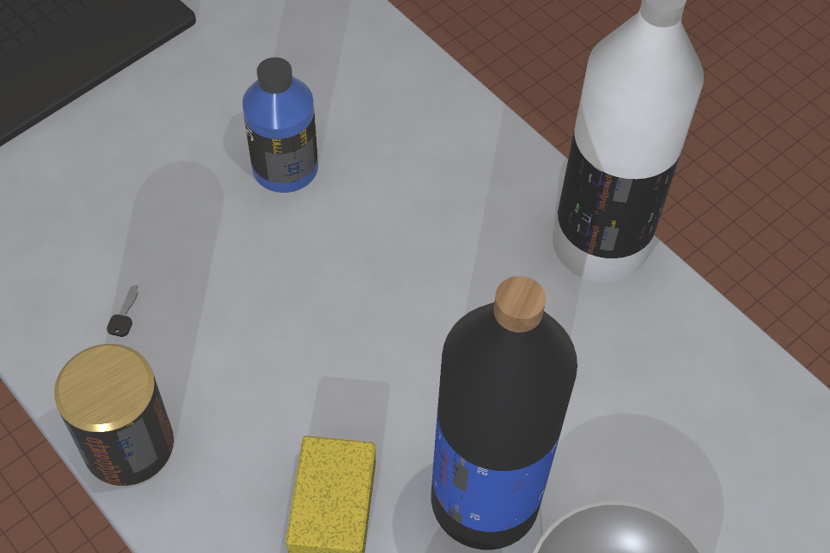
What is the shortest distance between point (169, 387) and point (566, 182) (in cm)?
37.7

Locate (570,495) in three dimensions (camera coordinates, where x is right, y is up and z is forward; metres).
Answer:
(0.125, -0.177, 1.002)

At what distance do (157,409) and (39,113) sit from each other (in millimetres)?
389

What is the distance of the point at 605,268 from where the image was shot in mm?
1091

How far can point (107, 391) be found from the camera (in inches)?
36.27

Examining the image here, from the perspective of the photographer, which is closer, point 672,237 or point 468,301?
point 468,301

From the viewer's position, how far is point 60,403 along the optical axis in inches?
36.07

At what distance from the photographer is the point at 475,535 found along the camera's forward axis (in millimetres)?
952

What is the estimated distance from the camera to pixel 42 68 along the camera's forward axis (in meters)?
1.22

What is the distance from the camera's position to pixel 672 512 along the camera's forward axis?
996 millimetres

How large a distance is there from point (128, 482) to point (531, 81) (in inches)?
58.57

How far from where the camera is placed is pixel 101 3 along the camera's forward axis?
4.150ft

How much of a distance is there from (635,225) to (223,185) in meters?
0.39

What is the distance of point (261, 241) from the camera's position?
1.13 m

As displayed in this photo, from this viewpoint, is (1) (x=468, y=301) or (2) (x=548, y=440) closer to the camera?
(2) (x=548, y=440)

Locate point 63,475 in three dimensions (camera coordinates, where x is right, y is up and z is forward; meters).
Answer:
(-0.531, -0.301, 1.871)

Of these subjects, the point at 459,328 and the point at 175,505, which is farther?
the point at 175,505

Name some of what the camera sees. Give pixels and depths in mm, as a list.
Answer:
- bottle (280, 128): 1078 mm
